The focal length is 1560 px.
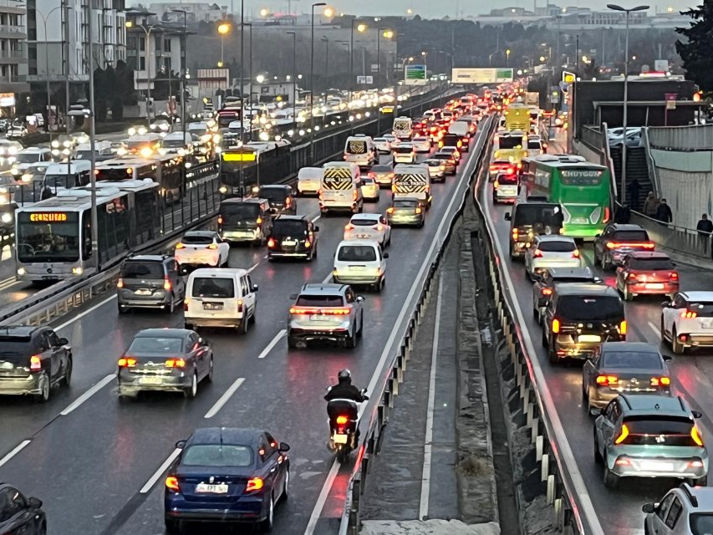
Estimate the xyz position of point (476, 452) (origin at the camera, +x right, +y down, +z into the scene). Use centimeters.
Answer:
(192, 297, 2516)

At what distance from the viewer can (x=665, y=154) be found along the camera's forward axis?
73.0m

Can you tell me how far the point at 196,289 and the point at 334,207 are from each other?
31622 mm

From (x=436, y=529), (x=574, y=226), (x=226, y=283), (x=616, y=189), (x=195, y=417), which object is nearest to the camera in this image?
(x=436, y=529)

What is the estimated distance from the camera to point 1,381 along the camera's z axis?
28.8 m

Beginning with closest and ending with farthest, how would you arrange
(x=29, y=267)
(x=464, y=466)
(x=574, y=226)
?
(x=464, y=466)
(x=29, y=267)
(x=574, y=226)

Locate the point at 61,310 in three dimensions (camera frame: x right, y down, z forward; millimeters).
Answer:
(-7953, 1161, 41848)

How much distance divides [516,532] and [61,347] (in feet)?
40.6

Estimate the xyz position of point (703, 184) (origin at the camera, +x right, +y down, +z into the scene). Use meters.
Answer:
(14.16, -3.40, 64.41)

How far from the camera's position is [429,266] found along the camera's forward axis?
49188mm

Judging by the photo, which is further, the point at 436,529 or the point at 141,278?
the point at 141,278

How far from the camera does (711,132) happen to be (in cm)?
6487

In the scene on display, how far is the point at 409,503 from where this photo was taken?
2225 centimetres

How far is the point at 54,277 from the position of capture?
46218mm

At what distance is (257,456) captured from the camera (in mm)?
20465

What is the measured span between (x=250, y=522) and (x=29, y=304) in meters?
20.3

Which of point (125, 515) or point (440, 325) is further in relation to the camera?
point (440, 325)

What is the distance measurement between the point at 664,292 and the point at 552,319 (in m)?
11.6

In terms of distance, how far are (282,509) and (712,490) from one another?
682 cm

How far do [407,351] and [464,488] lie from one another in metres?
10.6

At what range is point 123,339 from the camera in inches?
1478

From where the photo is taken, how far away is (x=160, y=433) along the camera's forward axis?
27029 millimetres

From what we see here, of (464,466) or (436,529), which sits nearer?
(436,529)
